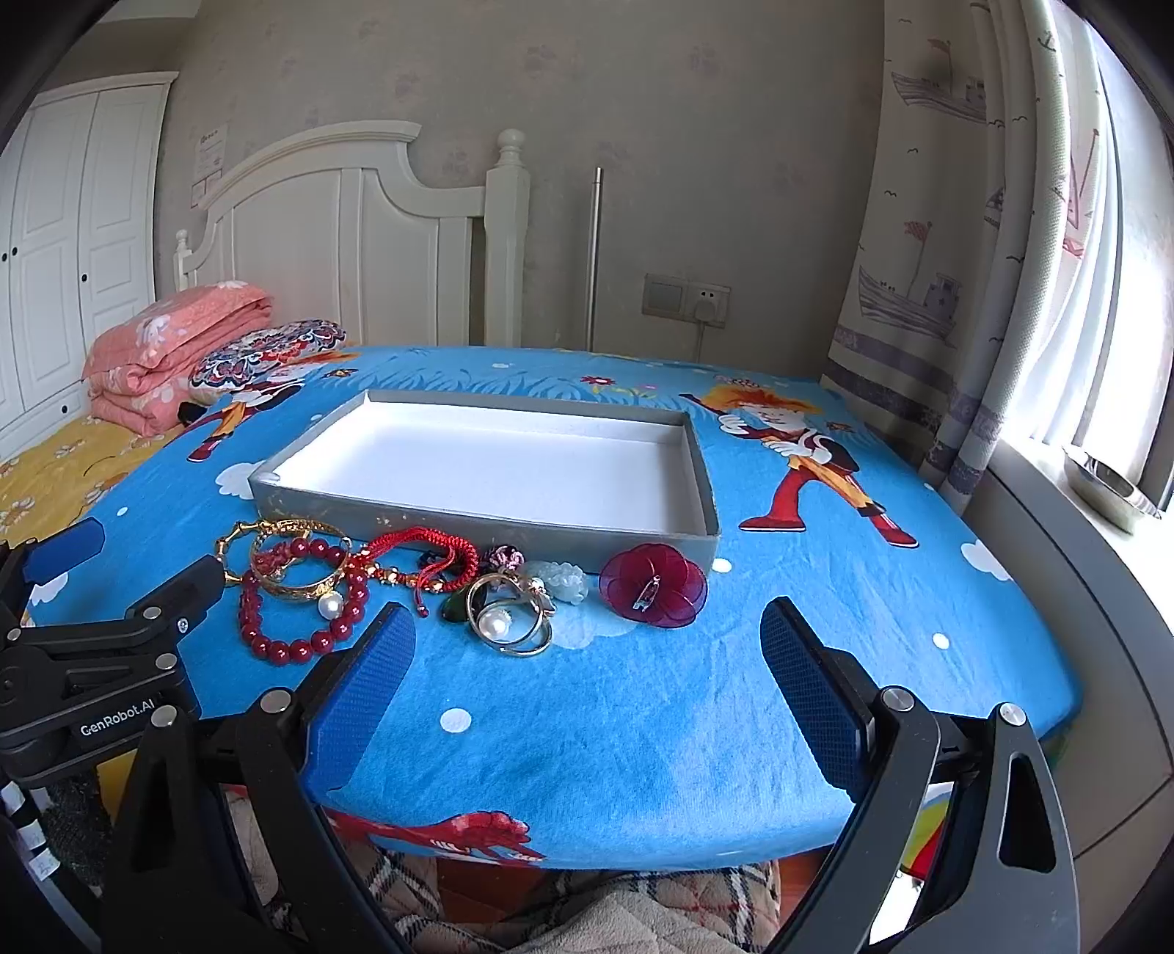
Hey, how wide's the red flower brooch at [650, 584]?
49 millimeters.

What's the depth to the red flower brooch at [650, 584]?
195 millimeters.

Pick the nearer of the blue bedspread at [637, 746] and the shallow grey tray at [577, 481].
The blue bedspread.

